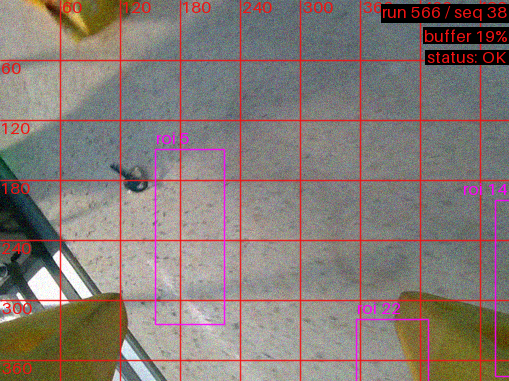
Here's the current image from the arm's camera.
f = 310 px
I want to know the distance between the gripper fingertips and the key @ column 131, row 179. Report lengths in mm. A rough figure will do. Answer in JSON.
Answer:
{"estimate_mm": 200}
